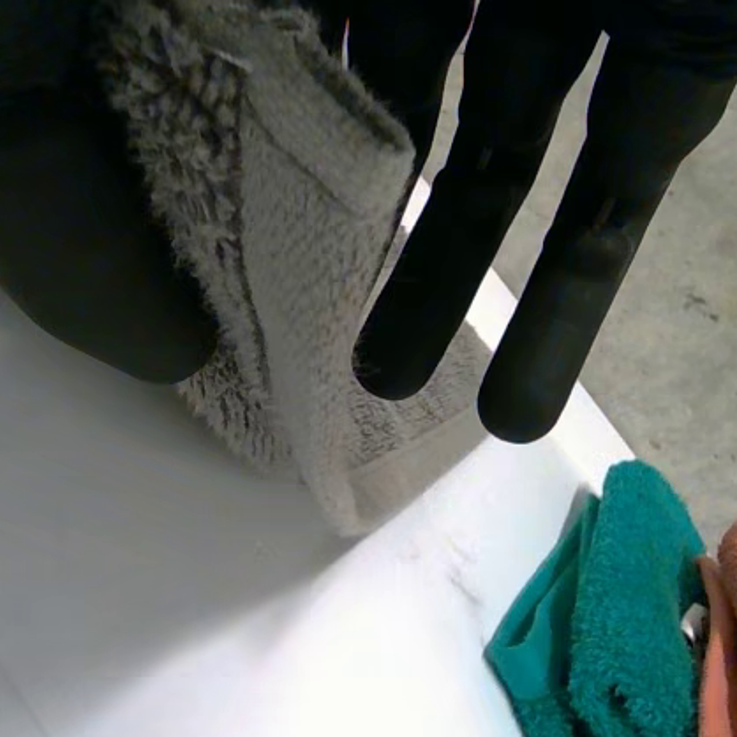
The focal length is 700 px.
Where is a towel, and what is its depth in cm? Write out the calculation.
Location: (589, 660)
Endpoints: (487, 661), (690, 650)
Span in the image = √((690 − 487)² + (661 − 650)²) = 203 px
Real span ≈ 6.5 cm
Distance from the camera = focal length × real span / span in the image = 700 × 6.5 / 203 = 22.4 cm
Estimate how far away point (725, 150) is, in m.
0.50
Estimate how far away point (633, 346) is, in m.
0.57
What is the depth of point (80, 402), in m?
0.17
